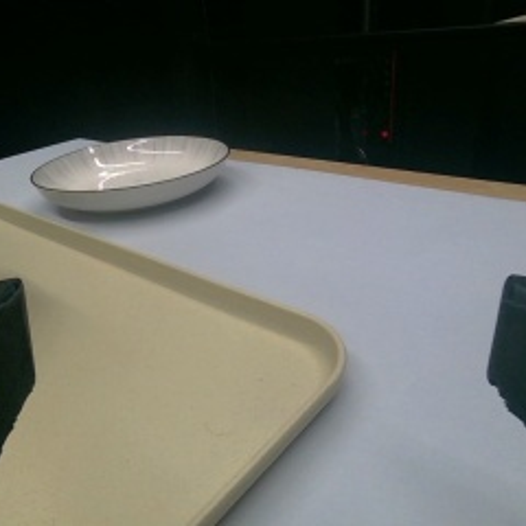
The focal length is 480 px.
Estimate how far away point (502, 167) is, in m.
1.391
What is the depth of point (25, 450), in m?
0.173
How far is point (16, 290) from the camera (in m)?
0.083
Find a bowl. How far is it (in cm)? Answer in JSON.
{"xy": [101, 176], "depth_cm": 48.3}
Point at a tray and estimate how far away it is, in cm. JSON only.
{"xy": [191, 371], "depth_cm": 20.2}
